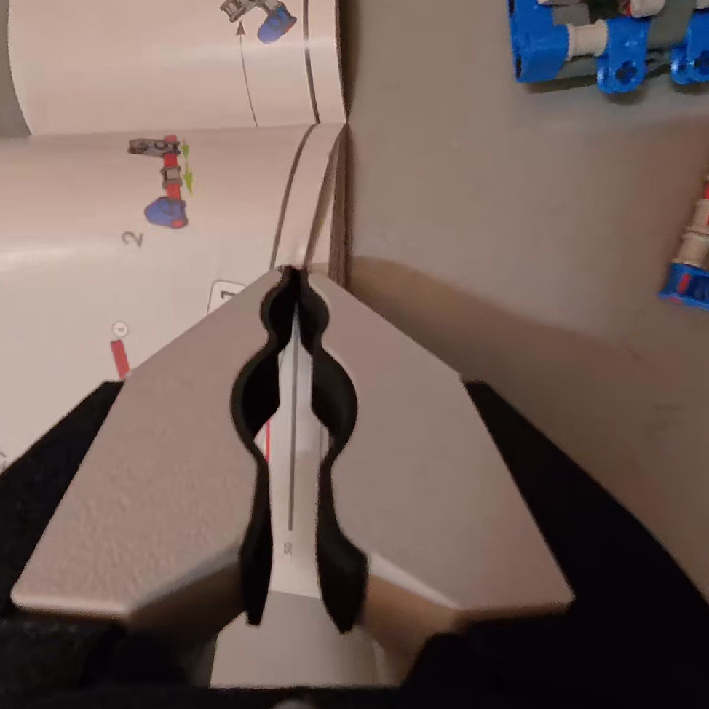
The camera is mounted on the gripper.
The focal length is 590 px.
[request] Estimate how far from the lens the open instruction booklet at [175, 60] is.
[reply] 15.9 cm
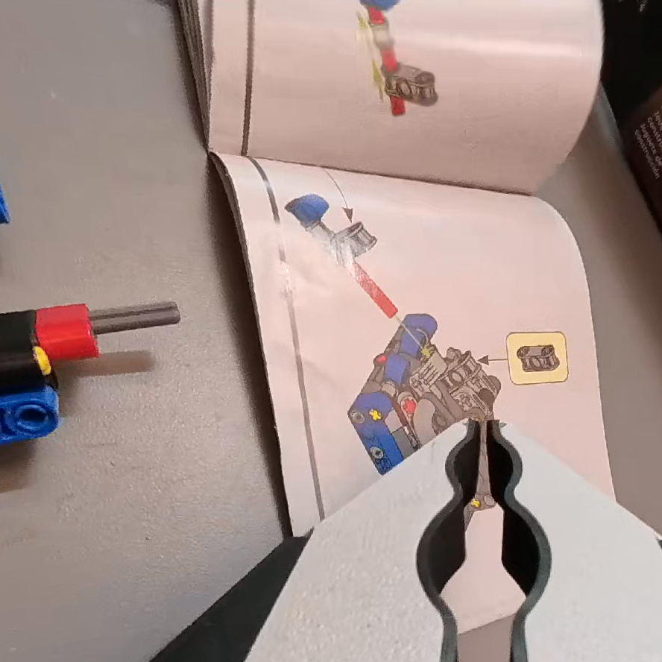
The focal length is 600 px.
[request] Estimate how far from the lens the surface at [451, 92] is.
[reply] 18.4 cm
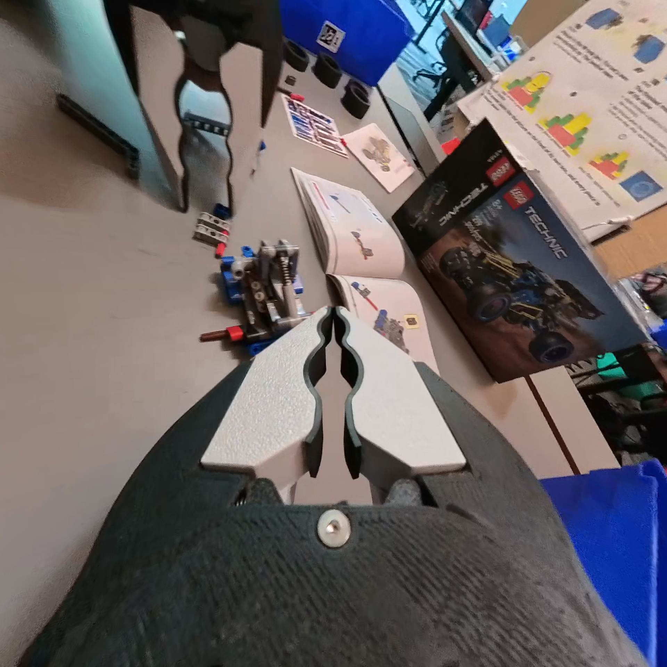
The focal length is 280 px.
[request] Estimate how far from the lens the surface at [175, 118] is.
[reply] 18.0 cm
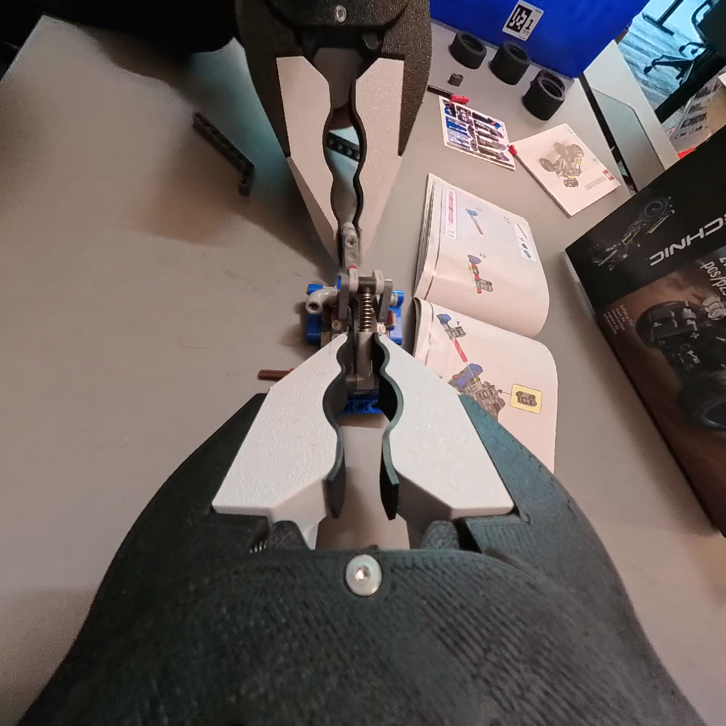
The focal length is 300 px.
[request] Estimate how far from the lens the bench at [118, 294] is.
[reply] 15.7 cm
